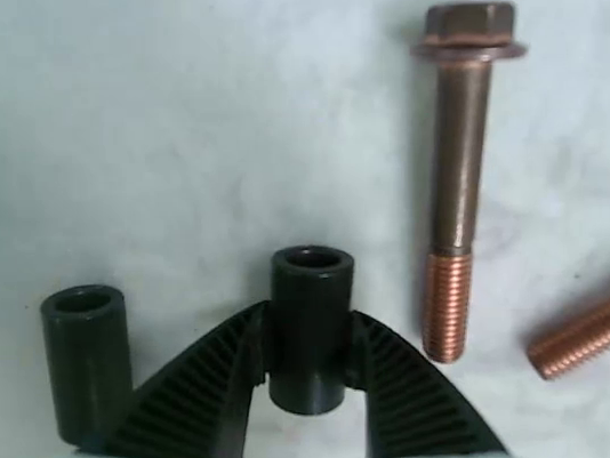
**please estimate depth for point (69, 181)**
11.5 centimeters

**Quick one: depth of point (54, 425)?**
13.9 centimeters

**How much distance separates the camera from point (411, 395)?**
9.6 centimeters

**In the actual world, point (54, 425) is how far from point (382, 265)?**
9.8 centimeters

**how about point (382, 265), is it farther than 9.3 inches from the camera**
no

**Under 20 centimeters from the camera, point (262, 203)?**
yes

